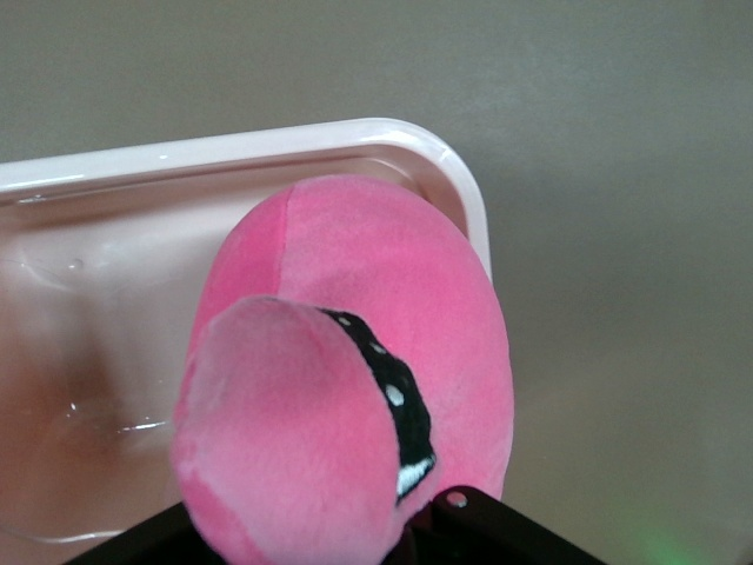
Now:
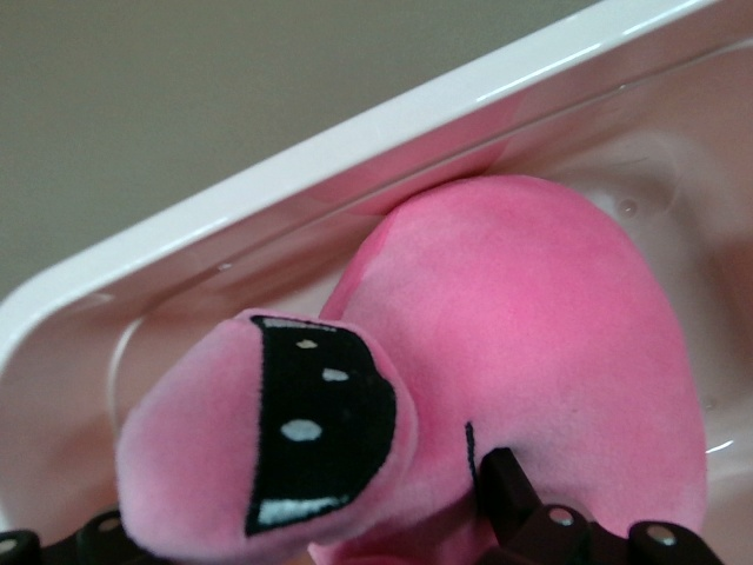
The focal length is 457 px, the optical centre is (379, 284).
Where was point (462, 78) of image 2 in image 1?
[181, 148]
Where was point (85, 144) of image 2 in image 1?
out of view
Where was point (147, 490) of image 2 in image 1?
moved
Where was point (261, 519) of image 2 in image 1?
moved
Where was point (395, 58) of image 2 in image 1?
[209, 66]
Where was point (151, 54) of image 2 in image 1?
out of view
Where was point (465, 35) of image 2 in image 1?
[264, 68]
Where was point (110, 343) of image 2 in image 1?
out of view
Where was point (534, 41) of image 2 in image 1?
[223, 140]
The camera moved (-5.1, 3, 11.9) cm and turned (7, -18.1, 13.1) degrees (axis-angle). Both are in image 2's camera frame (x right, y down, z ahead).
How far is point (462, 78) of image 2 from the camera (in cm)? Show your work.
Match in image 1: (181, 148)
Lens distortion: small
Corrected for the turn = (181, 148) rotated by (-7, 18.1, -13.1) degrees = (322, 243)
Disparity in y = 243 - 78 = 165 px
Pixels from centre = 243 - 284 = -41 px
Depth = (focal length × move down - pixels from centre × move ahead) / disparity = (457 × 3 - (-41) × 11.9) / 165 = (1371 - (-487.9)) / 165 = 1858.9 / 165 = 11.3 cm
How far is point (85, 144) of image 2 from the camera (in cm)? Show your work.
Match in image 1: out of view, so can't triangulate
Estimated depth ≈ 27.6 cm
